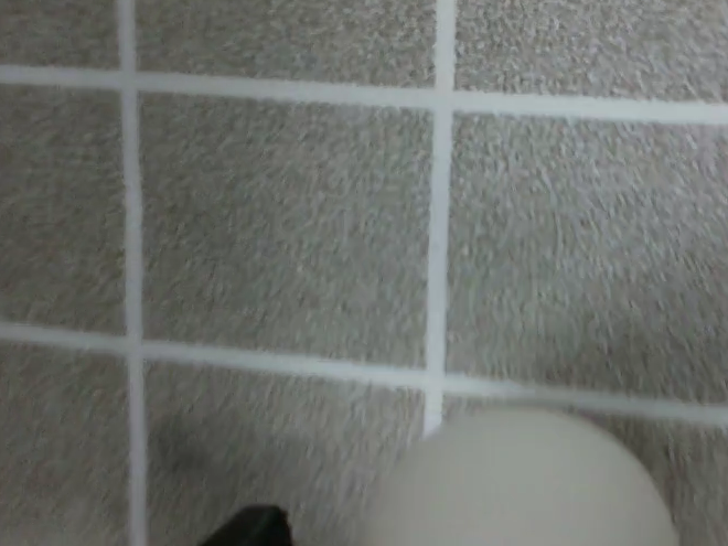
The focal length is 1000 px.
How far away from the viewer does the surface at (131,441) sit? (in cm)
Maybe 16.6 cm.

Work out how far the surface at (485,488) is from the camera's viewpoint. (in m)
Its depth is about 0.107 m.

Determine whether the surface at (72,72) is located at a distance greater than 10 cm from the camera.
yes

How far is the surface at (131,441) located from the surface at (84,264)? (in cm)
Approximately 2.9 cm.

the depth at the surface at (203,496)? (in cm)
Estimated at 16.3 cm.

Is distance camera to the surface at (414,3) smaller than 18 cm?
yes

